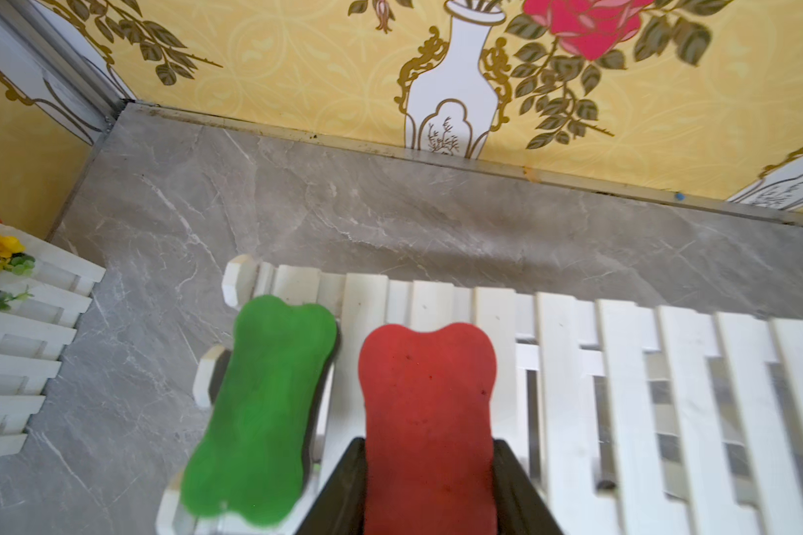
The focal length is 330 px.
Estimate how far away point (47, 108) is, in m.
0.46
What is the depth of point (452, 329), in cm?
9.5
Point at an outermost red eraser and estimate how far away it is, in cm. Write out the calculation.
Pixel: (428, 374)
Edges: (366, 450), (493, 449)
Size in the image = sqrt((493 - 366)^2 + (450 - 449)^2) = 127 px
Physical size: about 3.2 cm
Depth = focal length * physical size / size in the image = 330 * 3.2 / 127 = 8.3 cm
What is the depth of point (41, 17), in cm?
41.1
